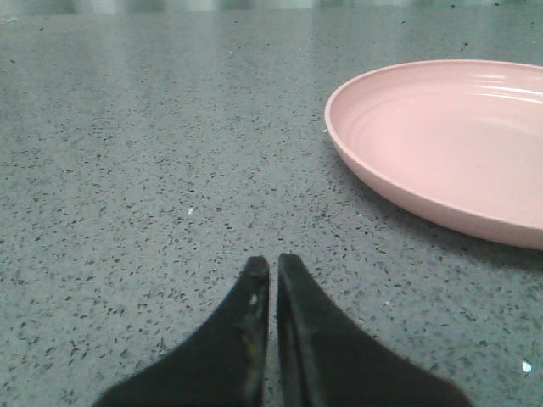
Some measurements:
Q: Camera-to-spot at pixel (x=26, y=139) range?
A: Approximately 28.6 centimeters
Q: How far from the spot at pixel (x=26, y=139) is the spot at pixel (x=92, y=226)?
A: Approximately 12.1 centimeters
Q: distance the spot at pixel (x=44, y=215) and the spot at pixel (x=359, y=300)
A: Approximately 16.2 centimeters
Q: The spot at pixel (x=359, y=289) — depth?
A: Approximately 17.3 centimeters
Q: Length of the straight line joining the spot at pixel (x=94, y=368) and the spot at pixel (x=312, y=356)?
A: Approximately 11.2 centimeters
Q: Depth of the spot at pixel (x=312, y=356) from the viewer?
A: Approximately 6.4 centimeters
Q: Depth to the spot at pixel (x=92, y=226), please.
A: Approximately 20.9 centimeters
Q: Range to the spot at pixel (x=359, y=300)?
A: Approximately 16.9 centimeters
